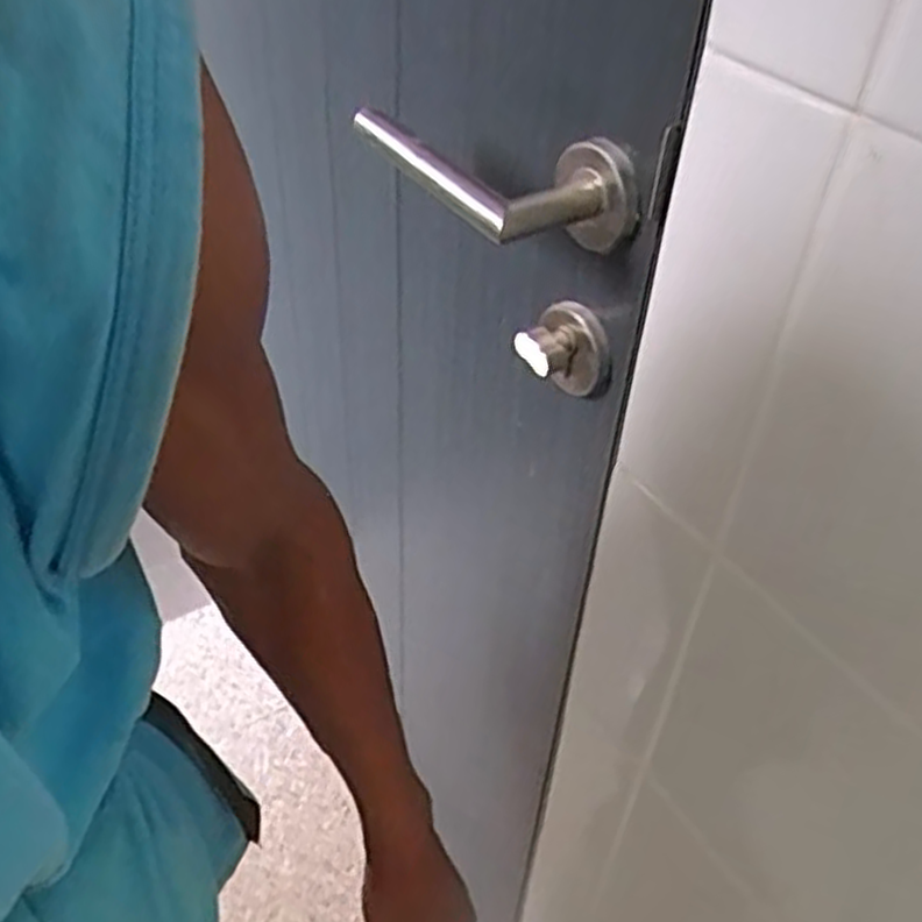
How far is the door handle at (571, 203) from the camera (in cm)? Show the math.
Endpoints: (356, 131), (634, 164)
True size ≈ 14.2 cm
Size in the image = √((634 − 356)² + (164 − 131)²) = 280 px
Focal length ≈ 910 px
Distance = focal length × true size / size in the image = 910 × 14.2 / 280 = 46.1 cm
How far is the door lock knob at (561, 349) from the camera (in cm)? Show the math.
Endpoints: (513, 347), (609, 347)
True size ≈ 5.4 cm
Size in the image = 609 − 513 = 96 px
Distance = focal length × true size / size in the image = 910 × 5.4 / 96 = 51.2 cm
